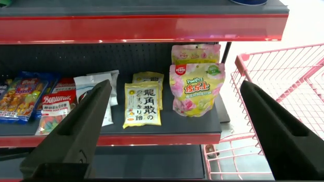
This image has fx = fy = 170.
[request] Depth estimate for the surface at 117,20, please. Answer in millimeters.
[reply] roughly 256mm
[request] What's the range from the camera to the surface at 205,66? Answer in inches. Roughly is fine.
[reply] roughly 20in
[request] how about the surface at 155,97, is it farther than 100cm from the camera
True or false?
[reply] false
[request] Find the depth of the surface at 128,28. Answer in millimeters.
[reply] roughly 261mm
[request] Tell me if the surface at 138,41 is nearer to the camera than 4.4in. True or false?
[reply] false
